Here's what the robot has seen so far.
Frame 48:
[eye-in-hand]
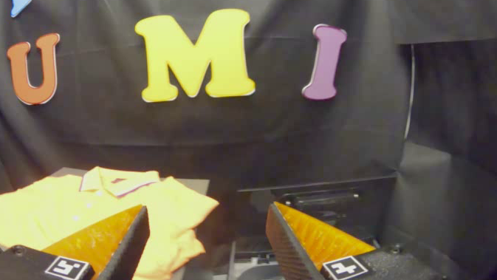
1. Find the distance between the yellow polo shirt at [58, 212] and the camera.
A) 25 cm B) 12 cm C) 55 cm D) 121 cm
A
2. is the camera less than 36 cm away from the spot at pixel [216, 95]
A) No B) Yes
A
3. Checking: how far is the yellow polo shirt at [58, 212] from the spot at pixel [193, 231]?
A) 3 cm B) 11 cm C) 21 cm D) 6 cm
C
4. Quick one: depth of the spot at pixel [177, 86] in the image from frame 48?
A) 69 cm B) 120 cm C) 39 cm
A
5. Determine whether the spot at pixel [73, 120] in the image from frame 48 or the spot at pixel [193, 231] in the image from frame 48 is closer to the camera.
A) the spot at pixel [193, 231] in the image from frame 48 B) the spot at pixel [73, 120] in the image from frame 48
A
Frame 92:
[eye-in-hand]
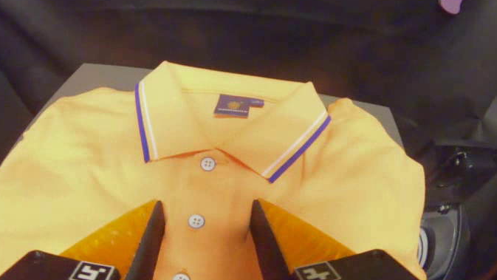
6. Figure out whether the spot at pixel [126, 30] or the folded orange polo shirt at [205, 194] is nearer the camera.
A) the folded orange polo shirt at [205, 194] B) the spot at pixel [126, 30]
A
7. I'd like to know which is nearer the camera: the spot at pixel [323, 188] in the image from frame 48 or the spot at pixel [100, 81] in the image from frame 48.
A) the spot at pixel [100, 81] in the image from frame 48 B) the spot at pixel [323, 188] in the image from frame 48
B
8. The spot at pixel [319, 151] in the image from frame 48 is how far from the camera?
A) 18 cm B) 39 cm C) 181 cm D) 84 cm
D
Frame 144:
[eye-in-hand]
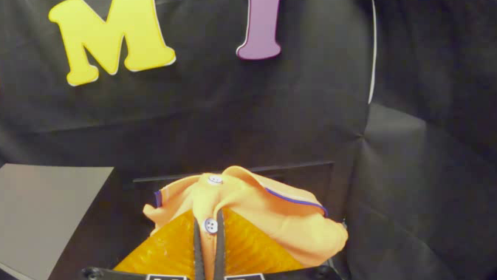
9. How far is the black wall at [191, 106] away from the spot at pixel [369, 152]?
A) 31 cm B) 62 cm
B
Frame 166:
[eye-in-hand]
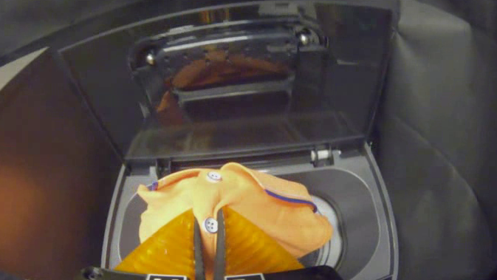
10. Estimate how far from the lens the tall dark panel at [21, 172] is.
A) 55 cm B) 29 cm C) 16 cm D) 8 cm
C
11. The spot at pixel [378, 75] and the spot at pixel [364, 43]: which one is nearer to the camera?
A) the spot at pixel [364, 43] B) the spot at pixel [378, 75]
A
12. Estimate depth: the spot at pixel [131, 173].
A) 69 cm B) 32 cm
B
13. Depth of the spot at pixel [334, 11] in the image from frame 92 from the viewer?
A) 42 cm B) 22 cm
A
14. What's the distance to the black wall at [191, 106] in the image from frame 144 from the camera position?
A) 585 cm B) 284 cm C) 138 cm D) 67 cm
D
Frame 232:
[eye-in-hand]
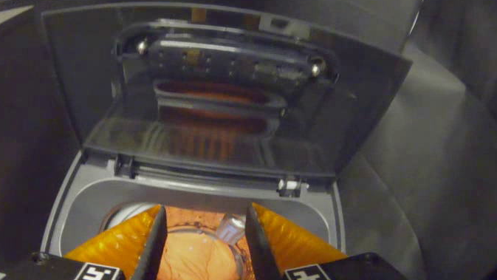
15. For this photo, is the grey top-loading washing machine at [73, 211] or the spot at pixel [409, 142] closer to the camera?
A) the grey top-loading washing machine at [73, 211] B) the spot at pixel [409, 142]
A
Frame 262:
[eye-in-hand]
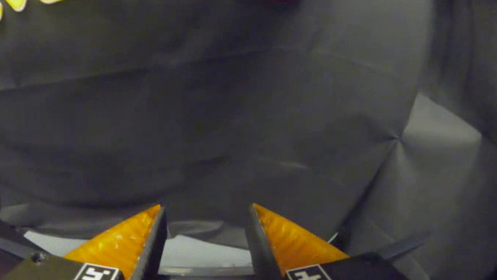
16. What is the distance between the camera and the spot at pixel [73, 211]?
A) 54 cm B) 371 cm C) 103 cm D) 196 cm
A
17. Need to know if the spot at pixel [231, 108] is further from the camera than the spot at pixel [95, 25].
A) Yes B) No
A
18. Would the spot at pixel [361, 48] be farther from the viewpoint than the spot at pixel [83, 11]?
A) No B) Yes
B
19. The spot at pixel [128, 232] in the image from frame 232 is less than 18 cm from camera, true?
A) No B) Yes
B
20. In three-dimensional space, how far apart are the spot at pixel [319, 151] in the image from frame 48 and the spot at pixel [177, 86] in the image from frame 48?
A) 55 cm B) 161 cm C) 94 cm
A
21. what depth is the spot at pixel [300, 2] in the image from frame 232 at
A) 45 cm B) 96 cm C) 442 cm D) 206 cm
A
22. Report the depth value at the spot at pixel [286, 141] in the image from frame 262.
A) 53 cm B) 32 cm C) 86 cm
A
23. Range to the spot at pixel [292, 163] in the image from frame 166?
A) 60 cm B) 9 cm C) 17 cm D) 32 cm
D
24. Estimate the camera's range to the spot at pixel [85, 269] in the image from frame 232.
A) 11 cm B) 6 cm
B
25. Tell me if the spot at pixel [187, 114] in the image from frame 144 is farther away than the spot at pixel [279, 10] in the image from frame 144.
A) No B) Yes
B
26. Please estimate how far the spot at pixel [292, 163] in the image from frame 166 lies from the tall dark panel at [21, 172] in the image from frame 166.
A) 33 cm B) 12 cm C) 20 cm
A
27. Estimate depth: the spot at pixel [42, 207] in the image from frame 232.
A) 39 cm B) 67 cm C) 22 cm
C
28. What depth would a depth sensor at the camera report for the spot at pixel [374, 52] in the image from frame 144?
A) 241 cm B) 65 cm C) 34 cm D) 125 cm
B
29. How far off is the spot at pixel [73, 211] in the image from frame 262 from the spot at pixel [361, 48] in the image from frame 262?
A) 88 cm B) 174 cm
A
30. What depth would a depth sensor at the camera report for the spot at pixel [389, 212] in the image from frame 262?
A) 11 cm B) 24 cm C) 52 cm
C
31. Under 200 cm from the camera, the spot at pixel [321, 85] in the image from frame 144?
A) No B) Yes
B
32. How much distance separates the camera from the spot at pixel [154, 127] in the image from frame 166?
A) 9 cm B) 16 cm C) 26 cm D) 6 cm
C
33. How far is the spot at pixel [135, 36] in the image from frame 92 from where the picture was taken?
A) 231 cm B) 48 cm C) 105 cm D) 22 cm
B
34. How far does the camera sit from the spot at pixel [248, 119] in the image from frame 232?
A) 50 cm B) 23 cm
B
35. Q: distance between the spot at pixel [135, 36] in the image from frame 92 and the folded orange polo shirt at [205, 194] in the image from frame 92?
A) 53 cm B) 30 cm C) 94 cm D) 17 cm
A
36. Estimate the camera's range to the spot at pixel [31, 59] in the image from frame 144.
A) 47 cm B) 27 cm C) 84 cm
A
